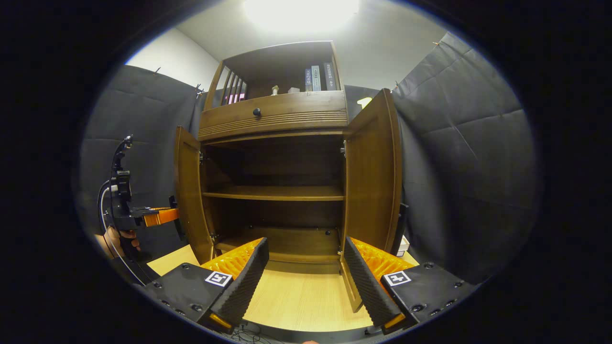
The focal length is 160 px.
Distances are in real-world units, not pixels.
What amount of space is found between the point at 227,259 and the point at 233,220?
73.7 cm

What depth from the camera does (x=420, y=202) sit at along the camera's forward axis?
80.4 centimetres

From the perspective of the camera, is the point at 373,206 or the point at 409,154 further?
the point at 409,154

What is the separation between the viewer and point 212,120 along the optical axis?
478mm

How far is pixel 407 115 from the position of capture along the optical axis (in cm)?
92.5

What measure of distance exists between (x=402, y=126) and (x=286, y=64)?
1012mm

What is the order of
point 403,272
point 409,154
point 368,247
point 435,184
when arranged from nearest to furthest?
point 403,272
point 368,247
point 435,184
point 409,154

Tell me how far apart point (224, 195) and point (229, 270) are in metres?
0.473

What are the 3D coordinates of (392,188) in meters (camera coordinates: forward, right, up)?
(0.165, 0.104, -0.018)

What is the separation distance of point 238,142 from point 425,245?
1191 millimetres

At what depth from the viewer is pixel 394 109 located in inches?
5.99

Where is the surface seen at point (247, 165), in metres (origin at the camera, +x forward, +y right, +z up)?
(0.846, -0.347, 0.070)

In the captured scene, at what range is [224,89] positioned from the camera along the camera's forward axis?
61.8cm

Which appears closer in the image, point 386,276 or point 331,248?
point 386,276

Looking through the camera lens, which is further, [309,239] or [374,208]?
[309,239]

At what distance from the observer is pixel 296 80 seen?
2.643 ft

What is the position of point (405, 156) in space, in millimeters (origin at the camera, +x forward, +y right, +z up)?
(1008, 760, 169)

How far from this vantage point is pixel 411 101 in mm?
818

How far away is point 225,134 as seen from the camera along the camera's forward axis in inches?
18.55

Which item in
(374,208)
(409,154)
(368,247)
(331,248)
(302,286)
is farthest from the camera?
(409,154)

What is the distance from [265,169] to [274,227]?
0.389 m

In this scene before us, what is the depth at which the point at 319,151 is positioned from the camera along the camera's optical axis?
2.735 ft

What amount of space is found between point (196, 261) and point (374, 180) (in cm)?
83.1
